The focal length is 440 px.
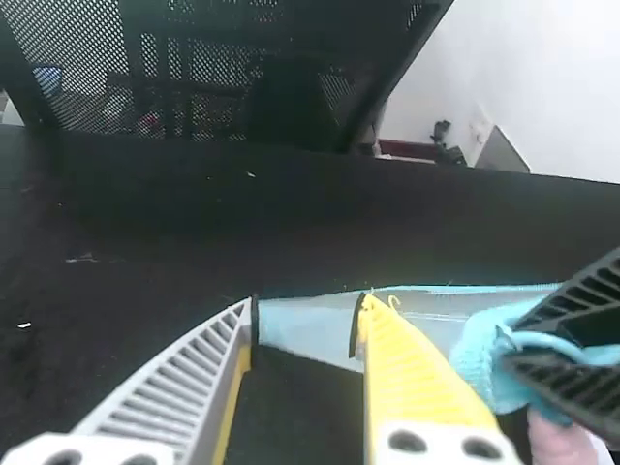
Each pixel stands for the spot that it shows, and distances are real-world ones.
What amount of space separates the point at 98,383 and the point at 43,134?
0.326 m

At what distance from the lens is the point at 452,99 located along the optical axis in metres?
1.435

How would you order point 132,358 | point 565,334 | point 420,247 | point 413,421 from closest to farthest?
point 413,421
point 565,334
point 132,358
point 420,247

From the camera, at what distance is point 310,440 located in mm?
274

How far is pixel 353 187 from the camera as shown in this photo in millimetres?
482

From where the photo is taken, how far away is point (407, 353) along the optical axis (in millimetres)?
103

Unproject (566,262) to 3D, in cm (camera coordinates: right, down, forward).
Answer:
(25.9, 3.4, 42.9)

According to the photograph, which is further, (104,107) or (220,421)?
(104,107)

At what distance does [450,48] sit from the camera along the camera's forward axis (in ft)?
4.432

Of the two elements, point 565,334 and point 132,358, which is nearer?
point 565,334

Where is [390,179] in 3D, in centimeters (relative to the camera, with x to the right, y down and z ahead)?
(10.4, -5.3, 50.1)

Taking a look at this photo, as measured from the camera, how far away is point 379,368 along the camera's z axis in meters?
0.099

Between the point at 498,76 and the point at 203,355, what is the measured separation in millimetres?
1336

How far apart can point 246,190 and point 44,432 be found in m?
0.271

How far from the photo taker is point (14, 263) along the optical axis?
0.358 m

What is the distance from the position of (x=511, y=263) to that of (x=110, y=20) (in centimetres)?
49.0

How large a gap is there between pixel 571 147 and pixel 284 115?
720 millimetres

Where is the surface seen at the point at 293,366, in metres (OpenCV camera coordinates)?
(-0.004, 0.099, 0.311)

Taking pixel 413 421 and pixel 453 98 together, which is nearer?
pixel 413 421

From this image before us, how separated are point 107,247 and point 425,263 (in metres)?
0.284

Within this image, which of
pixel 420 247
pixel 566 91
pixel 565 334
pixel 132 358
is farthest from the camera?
pixel 566 91

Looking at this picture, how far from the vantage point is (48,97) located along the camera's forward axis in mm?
546

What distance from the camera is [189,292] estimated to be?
13.92 inches
